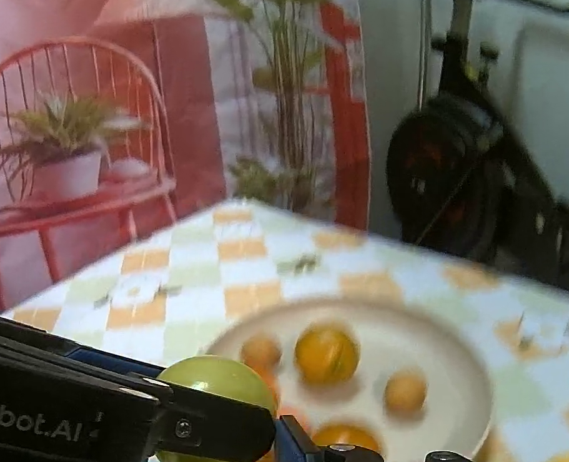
Please identify which of the spot at pixel (280, 115) and the spot at pixel (471, 233) is nearest the camera.
The spot at pixel (280, 115)

between the spot at pixel (120, 329) and the spot at pixel (331, 146) which is further from camera
The spot at pixel (331, 146)

Check: the spot at pixel (296, 242) nearer than 0.3 m to camera? Return a boolean.
False

Distance from camera to the spot at pixel (409, 366): does it exceed 0.43 m? Return a boolean.
False

Between the spot at pixel (280, 115) and the spot at pixel (471, 233), how far is it?
0.609 m

What's the range from the camera to the spot at pixel (526, 76)?
1.230 m

Distance between the spot at pixel (331, 146) and the spot at pixel (526, 76) please
0.692 m

